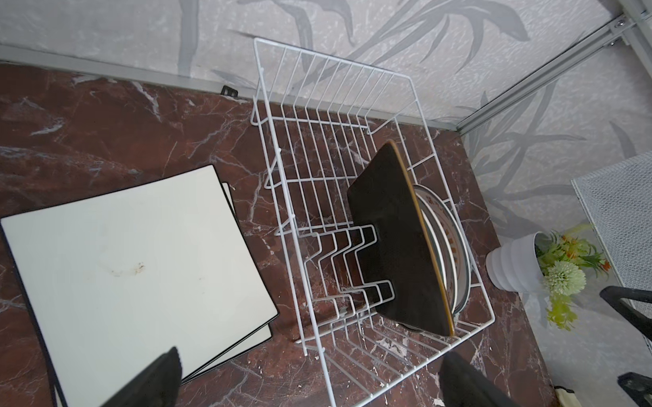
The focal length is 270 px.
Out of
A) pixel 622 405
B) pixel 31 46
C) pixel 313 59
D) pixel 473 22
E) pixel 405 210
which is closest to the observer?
pixel 405 210

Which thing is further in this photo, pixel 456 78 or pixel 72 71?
pixel 456 78

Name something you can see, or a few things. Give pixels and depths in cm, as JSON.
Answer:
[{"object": "black square plate", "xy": [392, 234], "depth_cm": 34.2}]

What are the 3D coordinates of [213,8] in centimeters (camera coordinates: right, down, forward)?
(-15.5, -24.9, 36.9)

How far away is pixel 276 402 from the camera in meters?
0.339

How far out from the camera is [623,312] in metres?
0.296

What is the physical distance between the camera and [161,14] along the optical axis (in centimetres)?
35.5

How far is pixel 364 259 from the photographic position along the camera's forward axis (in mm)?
453

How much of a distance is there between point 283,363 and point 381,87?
55.5 cm

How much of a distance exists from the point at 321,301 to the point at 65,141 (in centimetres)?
39.7

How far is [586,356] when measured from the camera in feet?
2.244

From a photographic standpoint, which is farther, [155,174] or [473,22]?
[473,22]

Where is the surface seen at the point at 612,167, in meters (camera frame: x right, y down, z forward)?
(0.599, -0.069, 0.604)

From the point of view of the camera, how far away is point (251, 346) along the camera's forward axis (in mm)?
325

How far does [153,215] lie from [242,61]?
0.937ft

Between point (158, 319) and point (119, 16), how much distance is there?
0.363m

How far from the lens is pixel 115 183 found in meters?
0.327

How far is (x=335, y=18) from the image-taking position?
439 mm
